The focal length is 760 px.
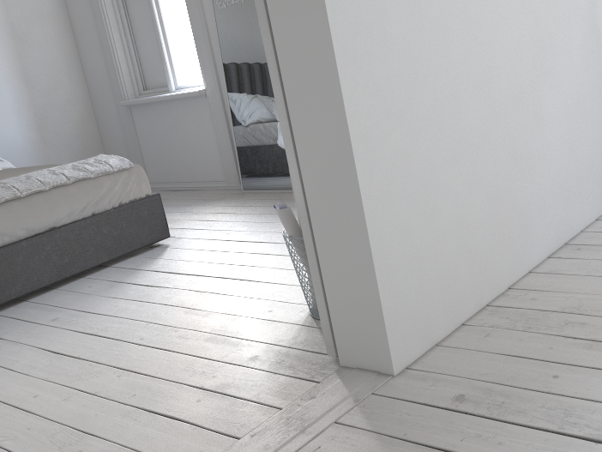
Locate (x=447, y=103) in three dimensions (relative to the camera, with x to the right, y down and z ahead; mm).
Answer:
(497, -417, 2552)

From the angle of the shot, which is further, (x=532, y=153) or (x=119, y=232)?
(x=119, y=232)

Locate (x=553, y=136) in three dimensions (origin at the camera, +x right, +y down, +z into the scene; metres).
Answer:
(1.07, -0.38, 3.14)

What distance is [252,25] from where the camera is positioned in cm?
543

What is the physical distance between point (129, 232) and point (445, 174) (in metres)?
2.50

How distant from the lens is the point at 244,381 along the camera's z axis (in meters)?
2.57

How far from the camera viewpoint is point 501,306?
8.93ft

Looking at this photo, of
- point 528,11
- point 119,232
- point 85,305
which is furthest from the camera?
point 119,232

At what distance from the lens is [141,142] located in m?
6.86

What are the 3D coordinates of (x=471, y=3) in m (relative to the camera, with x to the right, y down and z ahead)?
(0.60, -0.79, 2.65)

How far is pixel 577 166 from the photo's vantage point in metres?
3.32

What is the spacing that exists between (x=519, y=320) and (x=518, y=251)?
1.44ft

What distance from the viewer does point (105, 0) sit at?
21.6ft

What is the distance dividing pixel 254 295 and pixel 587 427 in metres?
1.82

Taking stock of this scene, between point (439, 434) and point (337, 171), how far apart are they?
2.63 ft

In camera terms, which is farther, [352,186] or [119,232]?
[119,232]

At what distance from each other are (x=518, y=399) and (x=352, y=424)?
0.47 metres

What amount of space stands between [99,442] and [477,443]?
1152 millimetres

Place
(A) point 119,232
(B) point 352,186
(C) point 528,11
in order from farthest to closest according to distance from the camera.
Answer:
(A) point 119,232 > (C) point 528,11 > (B) point 352,186

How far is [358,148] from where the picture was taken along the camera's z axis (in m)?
2.21

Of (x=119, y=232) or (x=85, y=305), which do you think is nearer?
(x=85, y=305)

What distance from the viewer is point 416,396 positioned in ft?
7.26

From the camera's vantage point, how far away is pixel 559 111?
3178 mm
